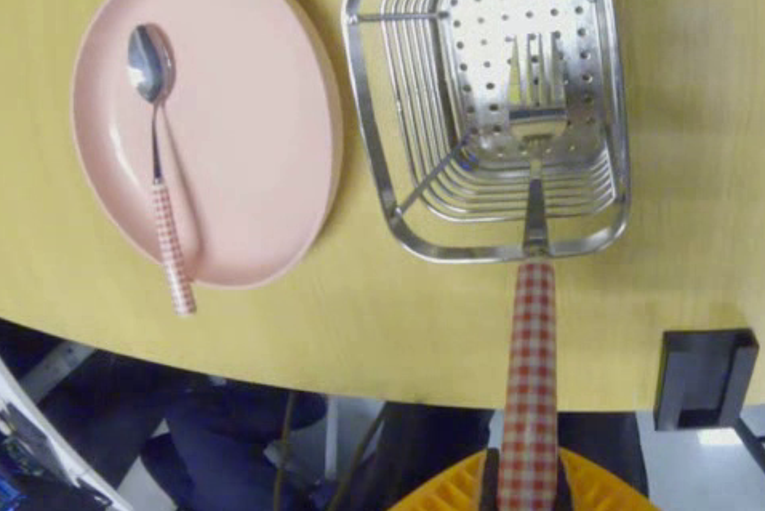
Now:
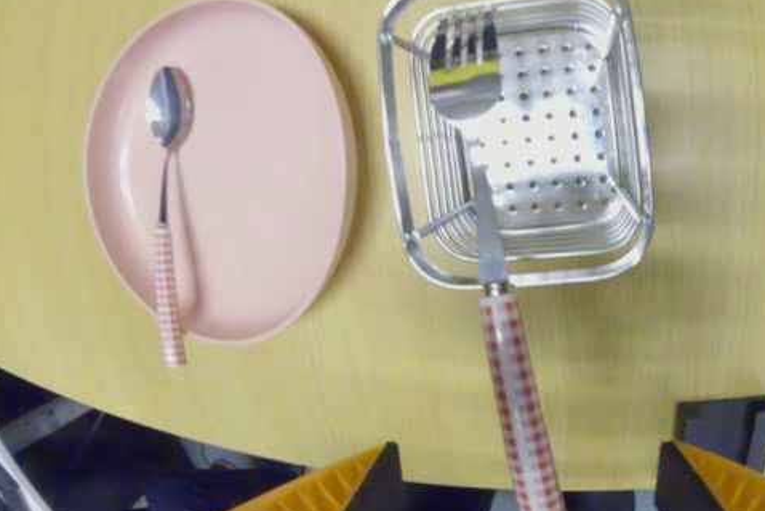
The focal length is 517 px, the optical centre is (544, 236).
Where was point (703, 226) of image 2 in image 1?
[692, 164]
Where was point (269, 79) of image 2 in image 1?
[247, 30]
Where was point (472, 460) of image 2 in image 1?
[475, 381]
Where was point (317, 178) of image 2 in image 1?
[305, 126]
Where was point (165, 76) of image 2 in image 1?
[141, 34]
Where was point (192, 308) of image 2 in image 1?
[196, 256]
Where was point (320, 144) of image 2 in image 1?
[305, 93]
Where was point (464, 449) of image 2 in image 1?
[467, 372]
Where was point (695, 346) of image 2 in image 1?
[681, 279]
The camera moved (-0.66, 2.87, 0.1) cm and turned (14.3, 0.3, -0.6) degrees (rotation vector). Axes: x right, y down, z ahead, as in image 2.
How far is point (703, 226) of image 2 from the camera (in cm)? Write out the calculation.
In image 1: (692, 164)
Lens distortion: too large to triangulate
Depth ≈ 23.9 cm
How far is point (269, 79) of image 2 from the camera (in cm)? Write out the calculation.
In image 1: (247, 30)
Lens distortion: too large to triangulate
Depth ≈ 23.4 cm
